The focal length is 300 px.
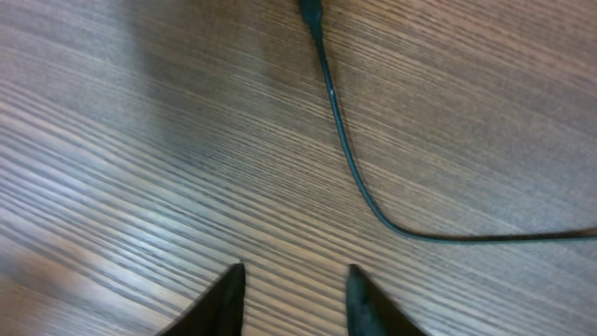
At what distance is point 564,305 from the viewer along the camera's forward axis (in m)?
0.19

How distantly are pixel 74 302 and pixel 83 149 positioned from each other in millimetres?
121

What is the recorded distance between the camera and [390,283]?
0.20 m

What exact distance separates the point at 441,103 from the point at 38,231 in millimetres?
292

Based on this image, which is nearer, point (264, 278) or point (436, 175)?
point (436, 175)

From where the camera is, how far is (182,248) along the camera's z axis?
212 mm

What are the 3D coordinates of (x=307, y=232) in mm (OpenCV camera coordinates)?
(8, 43, 199)

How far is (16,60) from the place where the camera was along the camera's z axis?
0.20 m

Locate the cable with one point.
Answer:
[343, 140]

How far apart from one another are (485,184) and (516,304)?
0.274 feet

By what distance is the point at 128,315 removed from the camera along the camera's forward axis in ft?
0.74

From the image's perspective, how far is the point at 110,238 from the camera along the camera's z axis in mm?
217

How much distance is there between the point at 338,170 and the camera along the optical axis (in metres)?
0.19

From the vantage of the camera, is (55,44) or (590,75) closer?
(590,75)

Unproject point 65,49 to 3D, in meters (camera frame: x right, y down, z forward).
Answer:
(-0.150, -0.077, 0.196)

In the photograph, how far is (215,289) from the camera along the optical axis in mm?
74

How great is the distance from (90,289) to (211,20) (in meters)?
0.21
